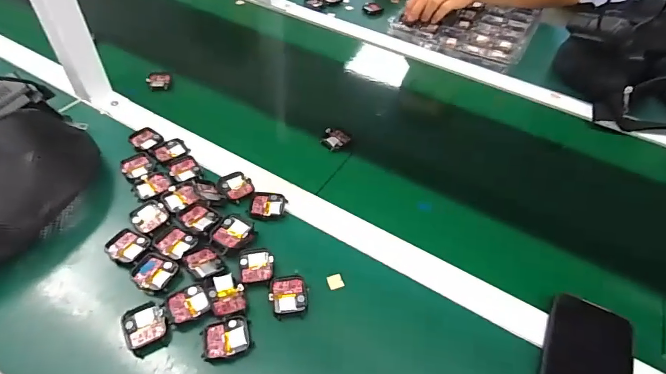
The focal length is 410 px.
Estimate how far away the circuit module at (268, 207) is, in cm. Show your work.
Edges: (250, 202), (287, 202)
Physical size ≈ 4.6 cm
Apparent size = 287 − 250 = 37 px
Depth = focal length × physical size / apparent size = 410 × 4.6 / 37 = 51.0 cm
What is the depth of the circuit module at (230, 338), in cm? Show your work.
Edges: (202, 337), (251, 337)
Physical size ≈ 4.7 cm
Apparent size = 251 − 202 = 49 px
Depth = focal length × physical size / apparent size = 410 × 4.7 / 49 = 39.3 cm
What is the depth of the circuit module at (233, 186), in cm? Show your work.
Edges: (221, 193), (250, 178)
Physical size ≈ 4.2 cm
Apparent size = √((250 − 221)² + (193 − 178)²) = 33 px
Depth = focal length × physical size / apparent size = 410 × 4.2 / 33 = 52.2 cm
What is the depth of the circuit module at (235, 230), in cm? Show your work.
Edges: (210, 233), (255, 233)
Physical size ≈ 5.3 cm
Apparent size = 255 − 210 = 45 px
Depth = focal length × physical size / apparent size = 410 × 5.3 / 45 = 48.3 cm
